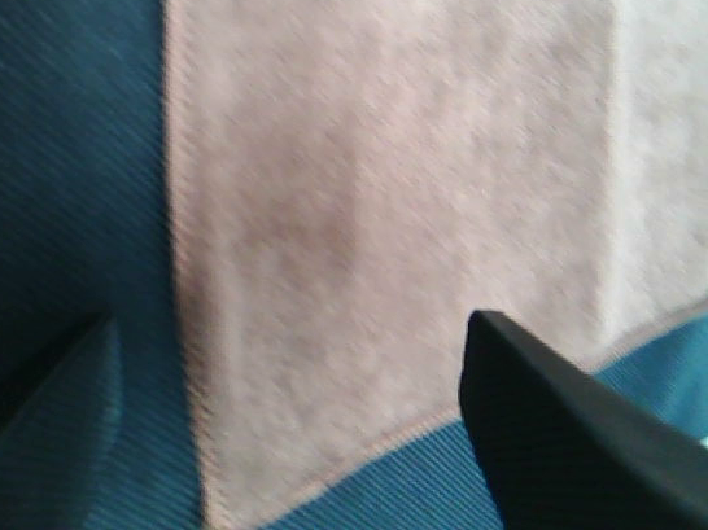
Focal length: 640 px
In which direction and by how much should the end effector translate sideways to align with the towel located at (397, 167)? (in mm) Right 28mm.
